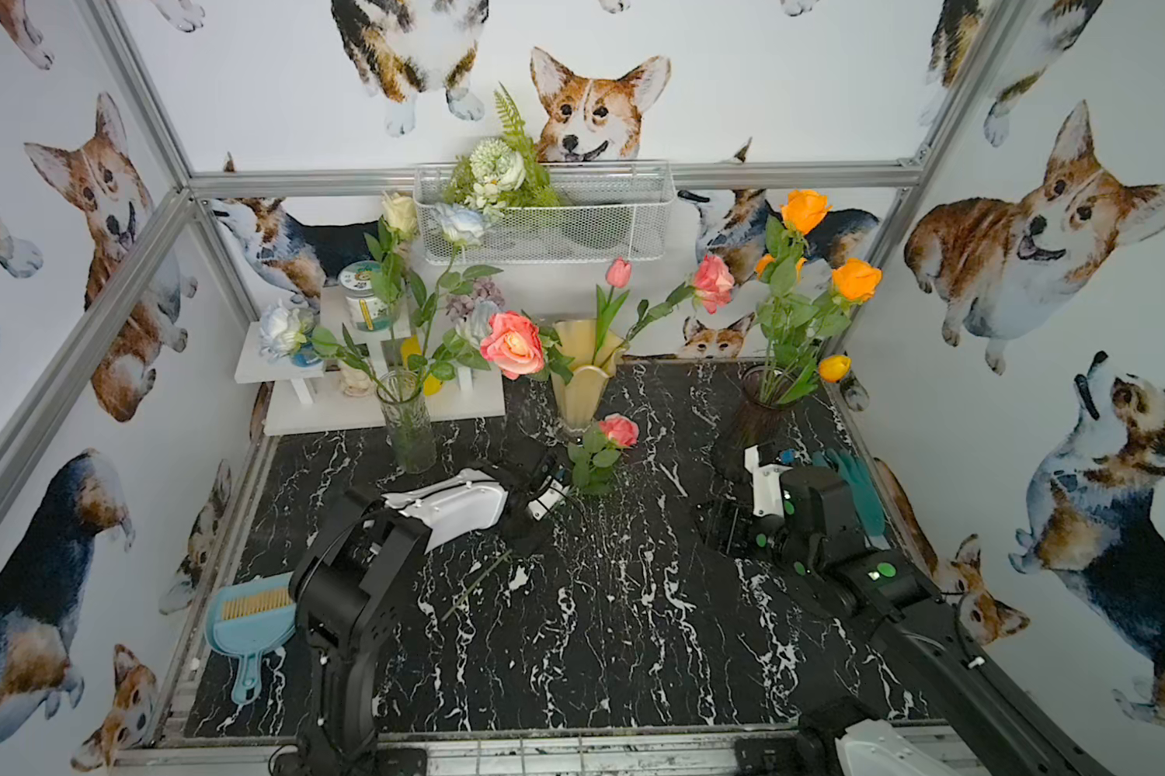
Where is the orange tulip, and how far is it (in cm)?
(832, 369), 80.7 cm
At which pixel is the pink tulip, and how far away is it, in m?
(617, 273), 0.905 m
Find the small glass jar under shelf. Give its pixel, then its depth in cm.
(350, 382), 117.4 cm
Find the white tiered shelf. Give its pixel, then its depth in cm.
(366, 366), 91.6 cm
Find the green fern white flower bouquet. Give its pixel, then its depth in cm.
(504, 172), 78.9 cm
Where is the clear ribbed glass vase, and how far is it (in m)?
(414, 445), 1.011 m
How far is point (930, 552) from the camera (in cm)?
98.7
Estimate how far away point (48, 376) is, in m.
0.655
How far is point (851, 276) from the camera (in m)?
0.867
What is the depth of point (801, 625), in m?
0.886
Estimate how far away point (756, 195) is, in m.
1.004
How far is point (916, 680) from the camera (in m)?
0.512
